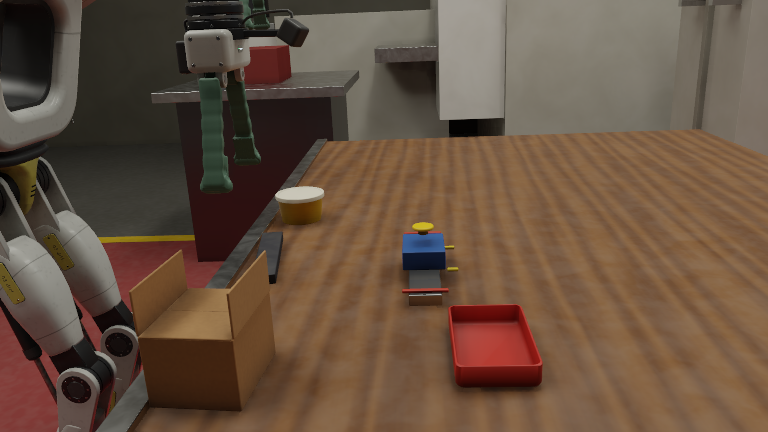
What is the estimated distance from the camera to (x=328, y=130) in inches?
127.02

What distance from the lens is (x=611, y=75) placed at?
13.922ft

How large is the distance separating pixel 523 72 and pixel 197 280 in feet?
8.309

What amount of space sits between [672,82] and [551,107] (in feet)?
2.673

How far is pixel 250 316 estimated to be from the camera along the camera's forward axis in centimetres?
72.3

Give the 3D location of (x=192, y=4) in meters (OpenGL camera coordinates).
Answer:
(-0.207, 0.228, -0.678)

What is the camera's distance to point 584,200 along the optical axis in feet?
4.643

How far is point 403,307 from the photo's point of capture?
934 mm

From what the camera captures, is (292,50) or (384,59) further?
(292,50)

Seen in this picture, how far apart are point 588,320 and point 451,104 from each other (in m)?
3.650

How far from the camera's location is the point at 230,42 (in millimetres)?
679

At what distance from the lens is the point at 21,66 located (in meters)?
1.388

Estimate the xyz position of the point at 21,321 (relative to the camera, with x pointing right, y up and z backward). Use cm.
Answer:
(-76.1, -22.1, -131.6)

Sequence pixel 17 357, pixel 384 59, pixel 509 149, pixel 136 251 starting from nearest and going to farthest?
pixel 509 149 → pixel 17 357 → pixel 136 251 → pixel 384 59

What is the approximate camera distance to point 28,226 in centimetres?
135.0

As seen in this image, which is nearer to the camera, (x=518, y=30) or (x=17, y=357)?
(x=17, y=357)

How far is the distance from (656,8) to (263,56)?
2.600 m

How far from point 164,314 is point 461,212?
0.772 m

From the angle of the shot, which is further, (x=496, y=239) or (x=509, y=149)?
(x=509, y=149)

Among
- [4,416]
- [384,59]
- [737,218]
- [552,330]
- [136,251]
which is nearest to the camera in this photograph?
[552,330]

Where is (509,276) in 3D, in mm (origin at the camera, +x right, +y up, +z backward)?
(206, -99, -1027)

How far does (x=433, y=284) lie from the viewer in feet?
3.168

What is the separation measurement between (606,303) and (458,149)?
3.737 ft
